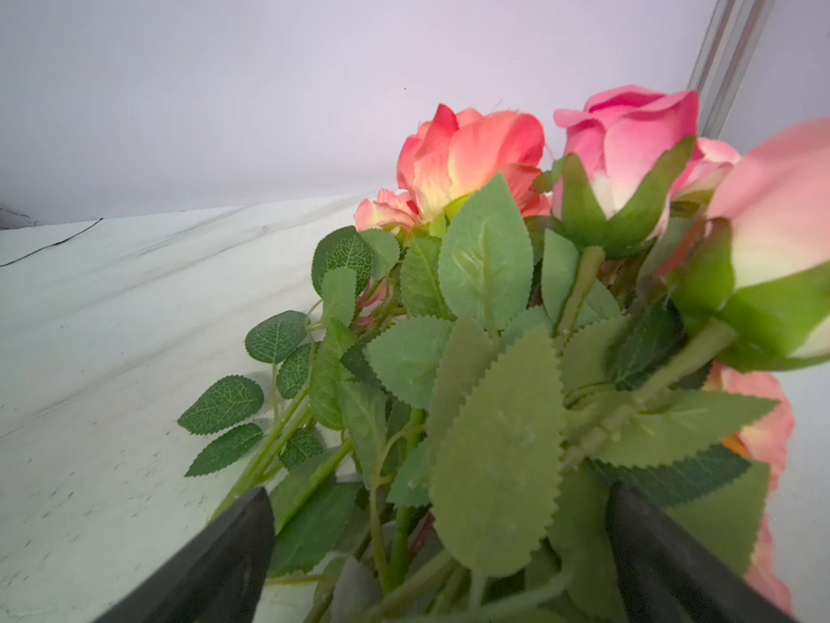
The side offset from the fingertips to the pink flowers seen at (627, 141) works out to 0.06m to the right.
The pink flowers seen at (627, 141) lies ahead of the gripper tips, along the gripper axis, by 0.07m.
